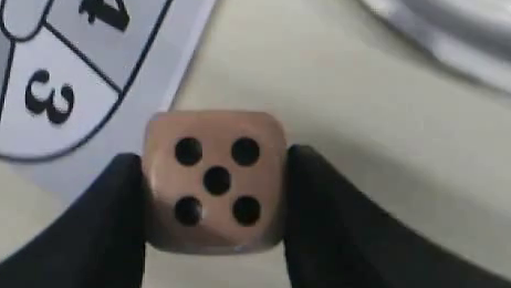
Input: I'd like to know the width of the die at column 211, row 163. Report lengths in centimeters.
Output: 2.8 cm
